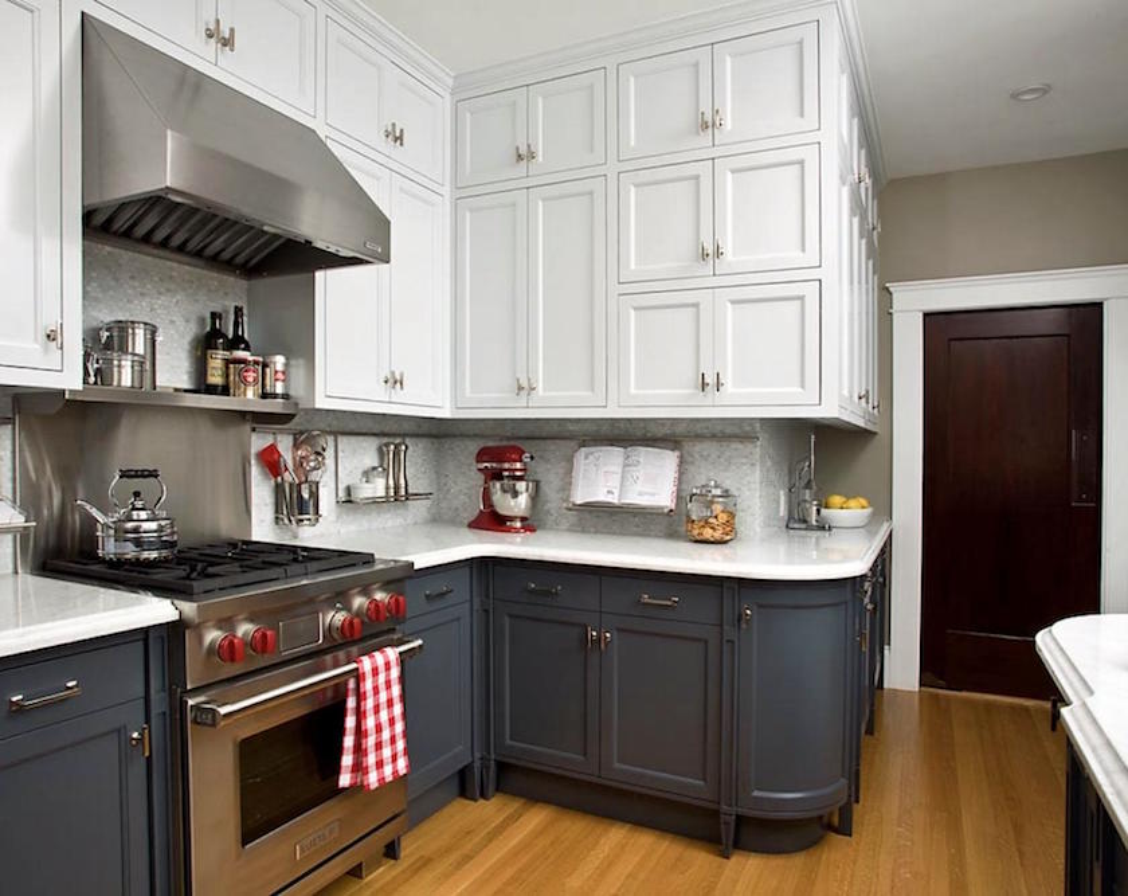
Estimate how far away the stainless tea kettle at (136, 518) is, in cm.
207.6
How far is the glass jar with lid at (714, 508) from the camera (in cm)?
292.8
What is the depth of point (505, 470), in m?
3.197
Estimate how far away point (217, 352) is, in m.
2.488
